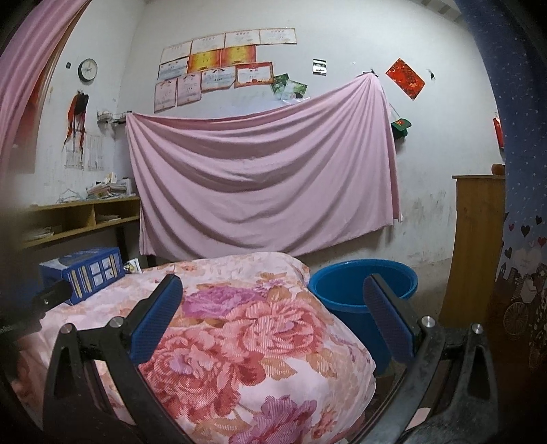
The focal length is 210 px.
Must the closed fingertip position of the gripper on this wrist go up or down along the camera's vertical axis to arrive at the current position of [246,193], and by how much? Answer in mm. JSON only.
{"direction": "up", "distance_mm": 190}

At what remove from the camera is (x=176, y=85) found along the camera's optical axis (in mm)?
1279

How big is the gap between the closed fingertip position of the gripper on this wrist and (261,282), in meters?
0.281

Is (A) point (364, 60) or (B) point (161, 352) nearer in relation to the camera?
(B) point (161, 352)

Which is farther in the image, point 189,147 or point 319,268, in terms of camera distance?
point 319,268

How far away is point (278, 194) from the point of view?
1304 millimetres

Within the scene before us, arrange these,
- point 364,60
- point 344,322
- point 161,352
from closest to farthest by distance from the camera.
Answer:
point 161,352 < point 344,322 < point 364,60

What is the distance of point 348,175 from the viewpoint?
1.260 meters

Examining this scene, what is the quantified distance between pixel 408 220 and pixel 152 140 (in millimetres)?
1963

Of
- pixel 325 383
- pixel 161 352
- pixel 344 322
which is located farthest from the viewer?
pixel 344 322

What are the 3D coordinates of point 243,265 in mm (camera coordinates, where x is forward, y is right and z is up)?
(514, -64, -121)

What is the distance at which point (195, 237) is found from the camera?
1286 millimetres

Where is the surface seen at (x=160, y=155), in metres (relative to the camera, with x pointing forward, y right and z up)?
(1.271, -0.752, 0.425)

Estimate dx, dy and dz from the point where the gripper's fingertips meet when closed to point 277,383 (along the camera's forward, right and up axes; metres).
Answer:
(0.010, 0.005, -0.106)

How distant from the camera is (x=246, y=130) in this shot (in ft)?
4.111

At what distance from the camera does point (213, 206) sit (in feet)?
4.291

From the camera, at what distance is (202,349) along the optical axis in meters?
0.182

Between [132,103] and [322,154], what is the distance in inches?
62.53

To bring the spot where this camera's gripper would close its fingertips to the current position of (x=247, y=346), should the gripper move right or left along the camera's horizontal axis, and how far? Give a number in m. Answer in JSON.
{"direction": "left", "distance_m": 0.025}

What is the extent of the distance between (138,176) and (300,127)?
45.03 inches

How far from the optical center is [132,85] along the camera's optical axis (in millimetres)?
1276

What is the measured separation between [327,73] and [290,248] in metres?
1.288

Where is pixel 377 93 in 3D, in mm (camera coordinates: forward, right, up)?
(1178, 776, 893)

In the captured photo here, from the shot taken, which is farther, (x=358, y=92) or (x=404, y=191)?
(x=404, y=191)

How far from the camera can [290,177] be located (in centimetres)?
130.1

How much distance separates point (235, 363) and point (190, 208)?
1.226m

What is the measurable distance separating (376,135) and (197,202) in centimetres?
127.7
